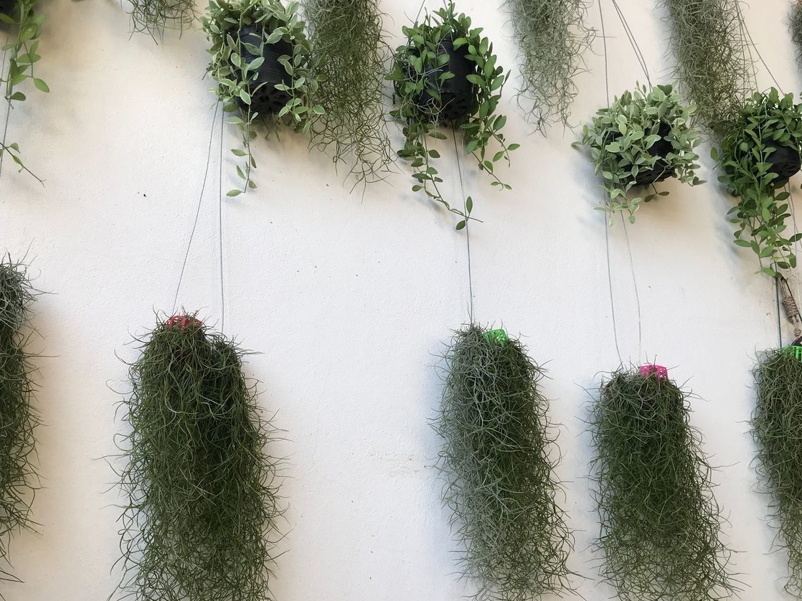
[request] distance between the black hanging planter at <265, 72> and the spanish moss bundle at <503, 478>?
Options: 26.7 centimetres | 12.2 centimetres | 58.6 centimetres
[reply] 58.6 centimetres
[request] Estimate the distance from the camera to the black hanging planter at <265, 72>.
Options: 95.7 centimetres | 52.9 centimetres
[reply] 95.7 centimetres
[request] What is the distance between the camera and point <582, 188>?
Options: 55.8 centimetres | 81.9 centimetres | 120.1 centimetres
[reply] 120.1 centimetres
